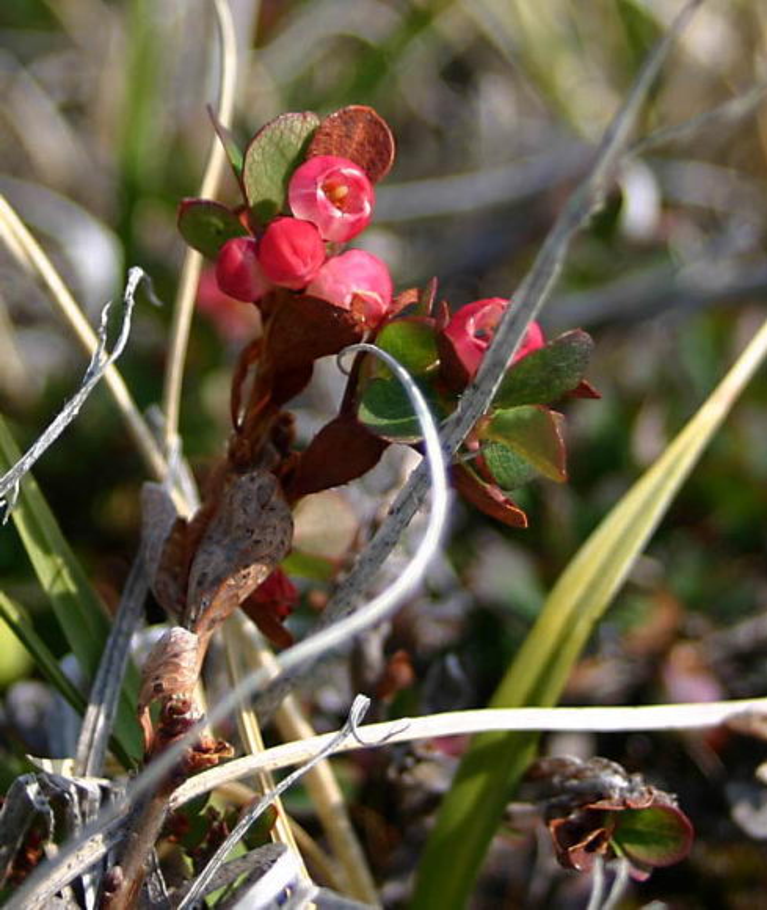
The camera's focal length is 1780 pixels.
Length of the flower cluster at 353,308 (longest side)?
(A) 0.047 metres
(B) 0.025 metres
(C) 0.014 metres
(A)
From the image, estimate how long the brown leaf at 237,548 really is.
0.017 metres
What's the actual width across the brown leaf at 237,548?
0.008 metres
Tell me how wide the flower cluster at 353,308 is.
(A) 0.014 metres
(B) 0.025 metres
(B)
